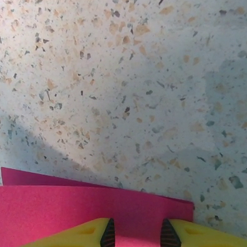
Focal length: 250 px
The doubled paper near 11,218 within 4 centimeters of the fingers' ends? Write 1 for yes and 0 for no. 0
